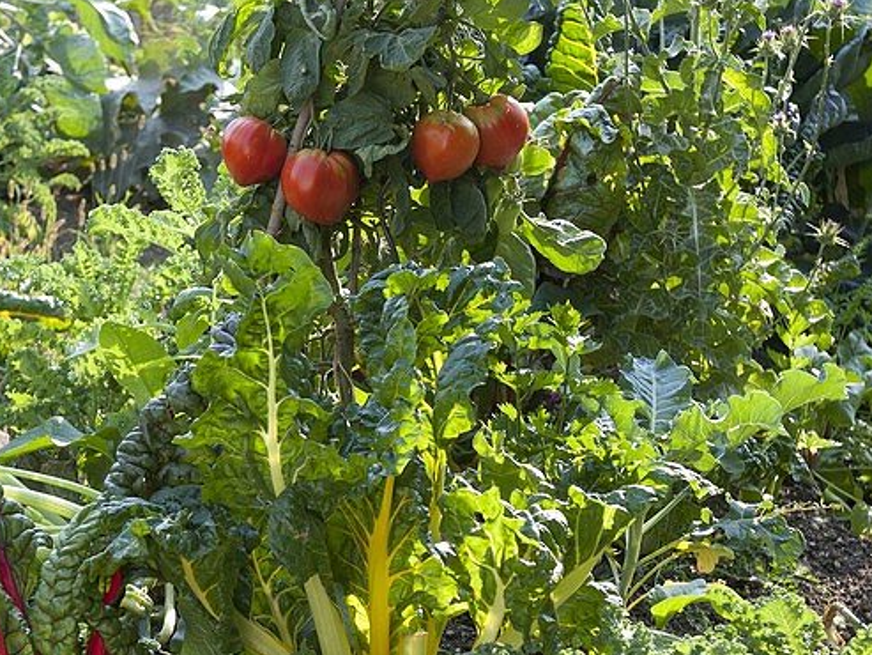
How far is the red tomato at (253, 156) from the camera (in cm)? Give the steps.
Endpoints: (253, 116), (253, 188)
Real size ≈ 9.3 cm
Apparent size = 188 - 116 = 72 px
Focal length ≈ 1710 px
Distance = focal length * real size / apparent size = 1710 * 9.3 / 72 = 220.9 cm
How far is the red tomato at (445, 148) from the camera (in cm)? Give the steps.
Endpoints: (445, 110), (445, 183)
Real size ≈ 9.3 cm
Apparent size = 183 - 110 = 73 px
Distance = focal length * real size / apparent size = 1710 * 9.3 / 73 = 217.8 cm
